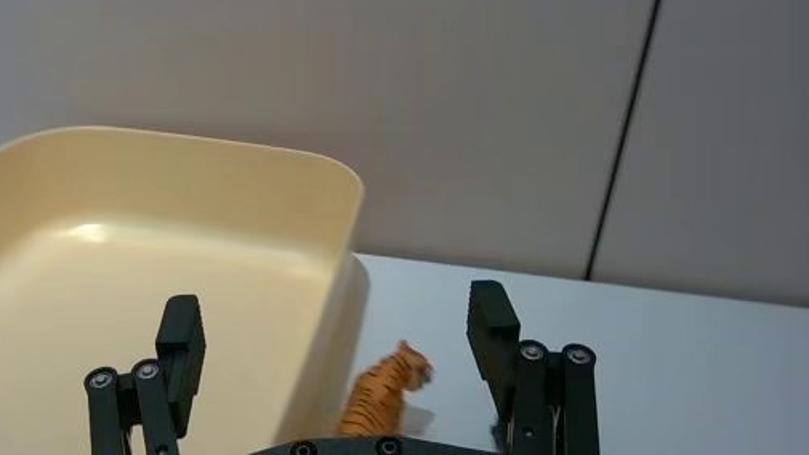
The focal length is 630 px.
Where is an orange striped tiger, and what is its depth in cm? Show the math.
Pixel: (374, 409)
Opposite edges: (358, 380), (403, 407)
Apparent size = sqrt((403 - 358)^2 + (407 - 380)^2) = 52 px
True size ≈ 2.4 cm
Distance = focal length * true size / apparent size = 630 * 2.4 / 52 = 29.1 cm
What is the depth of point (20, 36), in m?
0.437
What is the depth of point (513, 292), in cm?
42.6
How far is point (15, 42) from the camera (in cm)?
44.0
